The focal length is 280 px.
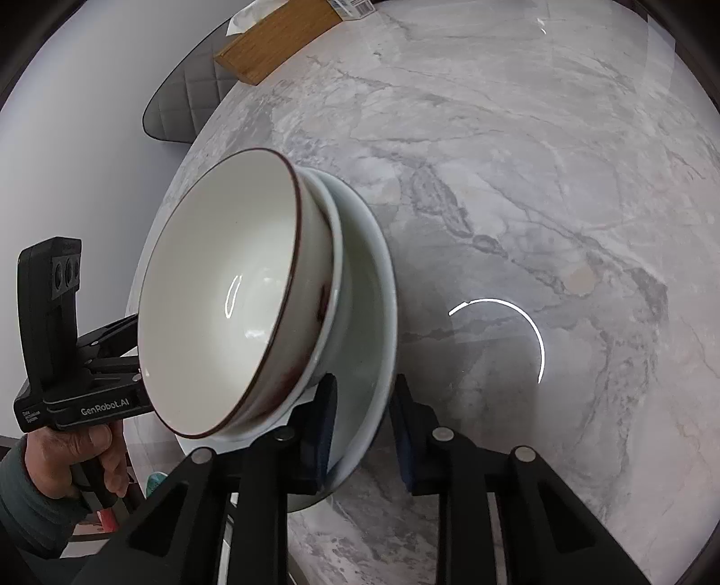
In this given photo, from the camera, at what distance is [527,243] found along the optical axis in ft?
0.36

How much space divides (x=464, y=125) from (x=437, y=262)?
96 mm

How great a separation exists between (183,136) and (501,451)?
0.90m

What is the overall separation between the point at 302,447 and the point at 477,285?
100 millimetres

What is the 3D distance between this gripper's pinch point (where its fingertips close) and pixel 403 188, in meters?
0.11

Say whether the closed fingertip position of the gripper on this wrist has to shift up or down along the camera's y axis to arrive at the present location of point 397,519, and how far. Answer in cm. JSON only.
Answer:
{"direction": "down", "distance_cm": 7.4}

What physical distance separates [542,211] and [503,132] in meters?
0.06

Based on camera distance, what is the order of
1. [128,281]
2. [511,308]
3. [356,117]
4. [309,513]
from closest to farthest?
[511,308] → [309,513] → [356,117] → [128,281]

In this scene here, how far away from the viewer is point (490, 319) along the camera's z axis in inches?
4.52

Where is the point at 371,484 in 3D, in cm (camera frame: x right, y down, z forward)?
(0.6, 9.2, 12.6)

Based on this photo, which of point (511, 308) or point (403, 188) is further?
point (403, 188)

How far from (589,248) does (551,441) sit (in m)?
0.09

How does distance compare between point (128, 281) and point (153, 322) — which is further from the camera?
point (128, 281)

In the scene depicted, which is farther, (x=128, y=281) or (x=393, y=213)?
(x=128, y=281)

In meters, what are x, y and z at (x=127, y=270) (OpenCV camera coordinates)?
(-0.797, -0.146, 0.690)

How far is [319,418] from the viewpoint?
0.279 ft

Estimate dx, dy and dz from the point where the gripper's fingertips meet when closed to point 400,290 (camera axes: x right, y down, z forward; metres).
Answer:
(0.020, -0.048, 0.009)

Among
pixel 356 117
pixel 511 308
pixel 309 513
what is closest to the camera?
pixel 511 308

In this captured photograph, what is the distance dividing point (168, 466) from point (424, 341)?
326 mm

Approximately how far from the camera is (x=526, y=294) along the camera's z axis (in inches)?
4.27

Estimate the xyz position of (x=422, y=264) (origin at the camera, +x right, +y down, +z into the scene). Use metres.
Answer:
(0.032, -0.024, 0.134)

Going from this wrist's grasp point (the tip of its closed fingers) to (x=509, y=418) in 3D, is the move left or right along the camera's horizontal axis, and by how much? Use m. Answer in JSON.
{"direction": "right", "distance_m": 0.066}

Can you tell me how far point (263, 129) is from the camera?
0.780 ft

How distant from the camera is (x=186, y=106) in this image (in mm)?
480

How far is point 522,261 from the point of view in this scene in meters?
0.11

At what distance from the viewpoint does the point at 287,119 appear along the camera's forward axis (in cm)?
22.1

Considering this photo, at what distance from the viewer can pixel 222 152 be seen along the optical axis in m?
0.27
